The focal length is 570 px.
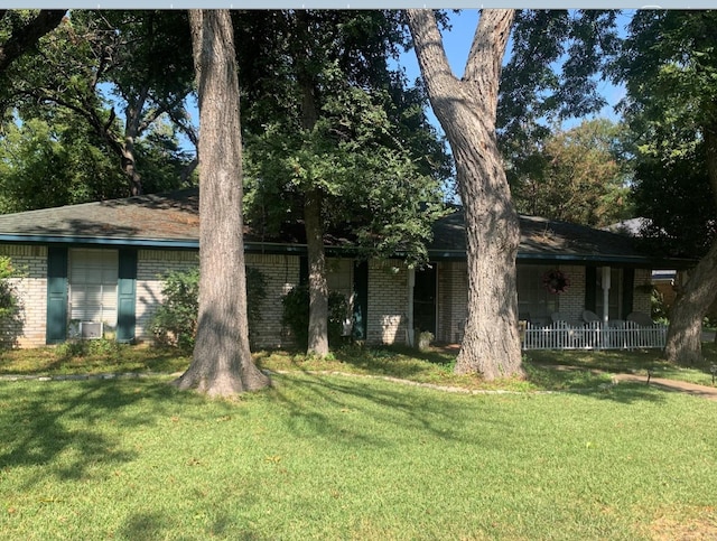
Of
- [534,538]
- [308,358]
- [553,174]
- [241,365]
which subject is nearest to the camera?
[534,538]

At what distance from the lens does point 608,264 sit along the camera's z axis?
16.2 metres

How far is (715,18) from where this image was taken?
9.77 meters

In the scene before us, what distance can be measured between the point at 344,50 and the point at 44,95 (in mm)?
12945

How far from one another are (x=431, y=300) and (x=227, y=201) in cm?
942

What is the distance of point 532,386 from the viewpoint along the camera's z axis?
9.12 m

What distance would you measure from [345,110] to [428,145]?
2.71 meters

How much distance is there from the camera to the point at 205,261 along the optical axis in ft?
26.5

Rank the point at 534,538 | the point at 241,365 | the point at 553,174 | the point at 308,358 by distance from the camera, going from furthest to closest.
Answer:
the point at 553,174 → the point at 308,358 → the point at 241,365 → the point at 534,538

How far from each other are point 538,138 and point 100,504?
1516 centimetres

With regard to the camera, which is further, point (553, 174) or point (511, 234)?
point (553, 174)

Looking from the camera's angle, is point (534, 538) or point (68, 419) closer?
point (534, 538)

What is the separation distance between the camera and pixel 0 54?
7531 millimetres

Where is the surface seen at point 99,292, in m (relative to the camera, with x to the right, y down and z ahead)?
(-5.90, 0.51, 12.85)

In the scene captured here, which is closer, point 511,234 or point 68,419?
point 68,419

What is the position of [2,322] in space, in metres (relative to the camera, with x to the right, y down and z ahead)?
(-7.65, 1.11, 12.15)

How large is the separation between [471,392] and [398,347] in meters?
5.80

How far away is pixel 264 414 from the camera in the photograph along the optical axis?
271 inches

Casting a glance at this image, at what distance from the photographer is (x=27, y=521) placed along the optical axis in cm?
375

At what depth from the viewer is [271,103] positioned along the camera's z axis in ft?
41.4

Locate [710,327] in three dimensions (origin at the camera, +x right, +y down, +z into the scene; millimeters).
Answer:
(14202, 2303, 22781)

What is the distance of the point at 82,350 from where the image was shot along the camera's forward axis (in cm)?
1157

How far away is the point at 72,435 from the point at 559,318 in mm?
14323
